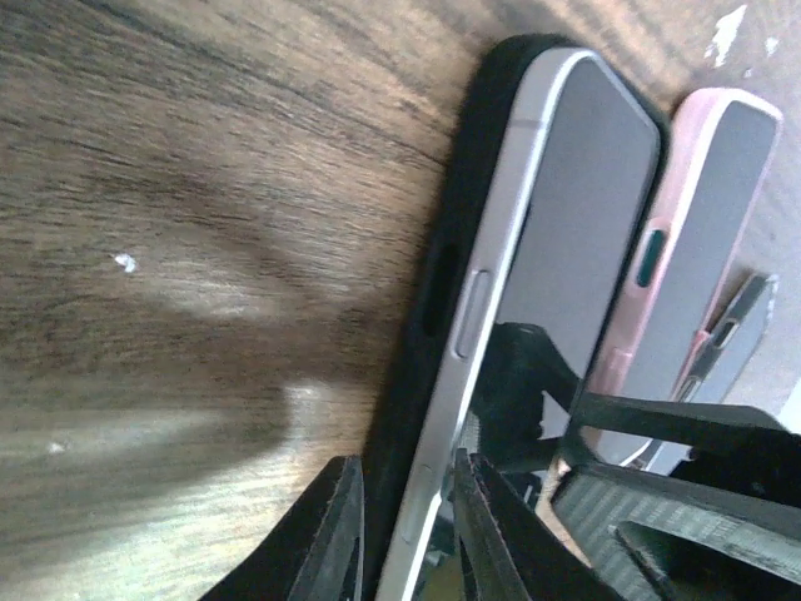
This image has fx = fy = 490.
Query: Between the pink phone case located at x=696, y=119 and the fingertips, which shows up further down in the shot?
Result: the fingertips
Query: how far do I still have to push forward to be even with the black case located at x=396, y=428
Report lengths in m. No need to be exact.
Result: around 0.01 m
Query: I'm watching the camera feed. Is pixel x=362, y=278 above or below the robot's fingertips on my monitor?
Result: above
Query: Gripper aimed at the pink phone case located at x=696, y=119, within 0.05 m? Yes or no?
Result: no
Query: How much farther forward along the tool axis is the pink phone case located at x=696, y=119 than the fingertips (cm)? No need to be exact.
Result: around 8 cm
